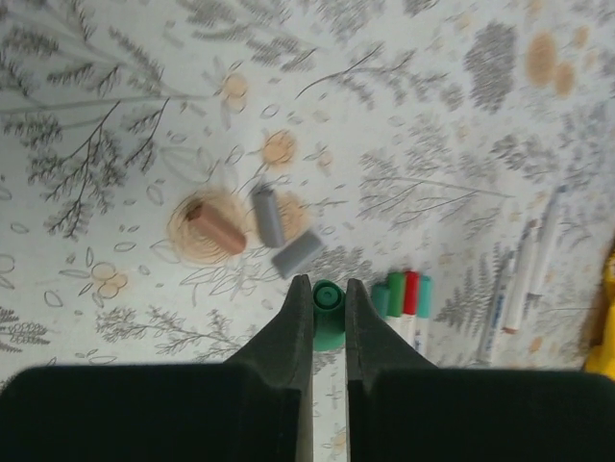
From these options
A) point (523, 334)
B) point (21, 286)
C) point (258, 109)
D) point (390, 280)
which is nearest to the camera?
point (21, 286)

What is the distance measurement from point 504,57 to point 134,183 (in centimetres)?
26.7

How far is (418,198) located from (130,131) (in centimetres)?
18.4

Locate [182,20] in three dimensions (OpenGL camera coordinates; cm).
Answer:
(-5.4, 9.2, -18.5)

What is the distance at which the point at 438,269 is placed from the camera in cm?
31.4

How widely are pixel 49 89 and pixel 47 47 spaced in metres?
0.01

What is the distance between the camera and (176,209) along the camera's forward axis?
0.20 m

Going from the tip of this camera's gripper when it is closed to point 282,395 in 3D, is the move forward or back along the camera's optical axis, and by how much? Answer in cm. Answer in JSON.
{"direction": "back", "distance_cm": 9.9}

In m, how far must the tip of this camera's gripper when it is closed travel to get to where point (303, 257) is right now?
0.09

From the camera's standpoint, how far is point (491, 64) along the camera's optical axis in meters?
0.29

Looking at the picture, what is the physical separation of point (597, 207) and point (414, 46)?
315mm

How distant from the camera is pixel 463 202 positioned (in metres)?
0.31

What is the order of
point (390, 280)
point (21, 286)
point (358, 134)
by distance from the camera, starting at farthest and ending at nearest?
1. point (390, 280)
2. point (358, 134)
3. point (21, 286)

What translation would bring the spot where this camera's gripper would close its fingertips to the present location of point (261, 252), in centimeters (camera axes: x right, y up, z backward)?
(-3.5, 0.8, -8.5)

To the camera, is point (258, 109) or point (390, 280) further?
point (390, 280)

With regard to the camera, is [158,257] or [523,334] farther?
[523,334]

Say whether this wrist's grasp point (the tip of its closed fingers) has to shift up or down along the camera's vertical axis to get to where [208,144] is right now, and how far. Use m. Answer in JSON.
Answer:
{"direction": "up", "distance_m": 0.062}

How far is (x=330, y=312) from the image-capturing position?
12.9 centimetres

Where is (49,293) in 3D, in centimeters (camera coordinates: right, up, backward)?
(-11.2, -2.7, -18.8)

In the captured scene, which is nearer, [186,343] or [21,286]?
[21,286]

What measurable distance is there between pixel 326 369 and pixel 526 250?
0.719 ft

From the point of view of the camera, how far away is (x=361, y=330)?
0.307ft

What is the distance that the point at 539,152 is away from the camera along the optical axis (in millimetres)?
343

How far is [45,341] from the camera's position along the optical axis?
0.629ft

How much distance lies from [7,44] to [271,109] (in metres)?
0.11

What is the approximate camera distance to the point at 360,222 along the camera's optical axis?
0.26 m

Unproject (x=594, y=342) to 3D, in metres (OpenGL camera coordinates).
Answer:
(0.378, -0.146, -0.509)
